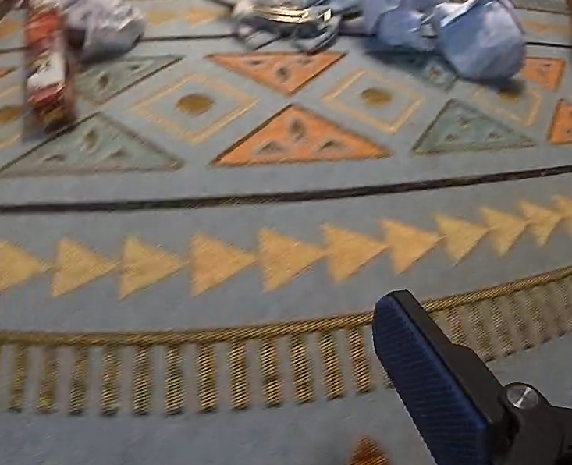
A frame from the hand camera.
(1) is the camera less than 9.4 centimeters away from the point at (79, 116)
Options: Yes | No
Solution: No
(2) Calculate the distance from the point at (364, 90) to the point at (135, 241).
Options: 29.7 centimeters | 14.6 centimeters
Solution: 14.6 centimeters
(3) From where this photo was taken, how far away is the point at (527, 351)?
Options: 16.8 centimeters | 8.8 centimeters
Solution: 16.8 centimeters
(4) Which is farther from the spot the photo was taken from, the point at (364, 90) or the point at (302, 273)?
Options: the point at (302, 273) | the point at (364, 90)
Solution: the point at (364, 90)
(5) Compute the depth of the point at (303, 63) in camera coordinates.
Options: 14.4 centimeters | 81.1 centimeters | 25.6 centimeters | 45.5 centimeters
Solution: 25.6 centimeters
